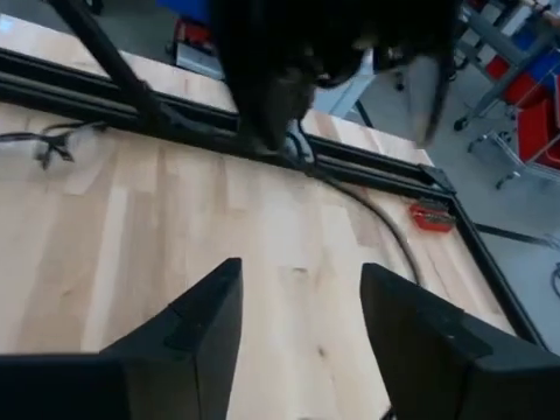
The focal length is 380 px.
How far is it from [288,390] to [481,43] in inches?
166.42

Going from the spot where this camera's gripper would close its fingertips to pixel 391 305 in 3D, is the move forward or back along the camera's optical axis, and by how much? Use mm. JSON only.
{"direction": "back", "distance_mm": 25}

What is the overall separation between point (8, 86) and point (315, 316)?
0.417 m

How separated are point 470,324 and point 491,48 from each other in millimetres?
3882

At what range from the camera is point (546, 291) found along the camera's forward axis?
7.106ft

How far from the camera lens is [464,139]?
10.450 ft

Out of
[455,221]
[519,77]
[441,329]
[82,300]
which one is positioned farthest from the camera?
[519,77]

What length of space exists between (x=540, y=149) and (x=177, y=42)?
247.0cm

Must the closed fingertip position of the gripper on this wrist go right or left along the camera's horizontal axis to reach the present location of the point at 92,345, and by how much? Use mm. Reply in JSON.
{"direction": "left", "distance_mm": 154}

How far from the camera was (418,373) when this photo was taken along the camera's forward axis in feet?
0.244

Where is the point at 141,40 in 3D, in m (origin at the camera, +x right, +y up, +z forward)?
(-0.759, 0.930, 2.046)

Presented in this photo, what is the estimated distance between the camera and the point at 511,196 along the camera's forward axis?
2.823 m

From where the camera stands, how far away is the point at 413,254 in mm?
542

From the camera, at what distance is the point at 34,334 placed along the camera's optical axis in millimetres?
276

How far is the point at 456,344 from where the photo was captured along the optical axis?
63 mm

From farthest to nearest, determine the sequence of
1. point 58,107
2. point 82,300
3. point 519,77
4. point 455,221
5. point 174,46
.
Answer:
point 519,77
point 174,46
point 455,221
point 58,107
point 82,300

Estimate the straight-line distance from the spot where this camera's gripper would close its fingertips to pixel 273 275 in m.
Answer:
0.306

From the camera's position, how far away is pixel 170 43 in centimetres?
212.2

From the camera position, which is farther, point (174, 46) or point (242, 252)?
point (174, 46)

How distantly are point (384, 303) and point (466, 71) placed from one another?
4689 millimetres

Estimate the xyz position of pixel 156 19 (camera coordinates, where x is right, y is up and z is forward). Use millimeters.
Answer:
(-748, 1157, 2267)

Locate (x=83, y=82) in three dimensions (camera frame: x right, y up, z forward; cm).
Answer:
(-24.1, 15.7, 45.5)

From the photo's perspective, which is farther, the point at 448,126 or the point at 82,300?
the point at 448,126

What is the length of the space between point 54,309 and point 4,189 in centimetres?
13.2

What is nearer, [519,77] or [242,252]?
[242,252]

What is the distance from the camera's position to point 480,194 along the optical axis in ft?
8.606

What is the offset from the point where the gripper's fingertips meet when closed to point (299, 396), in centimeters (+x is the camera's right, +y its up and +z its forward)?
(1.0, -14.6, 22.4)
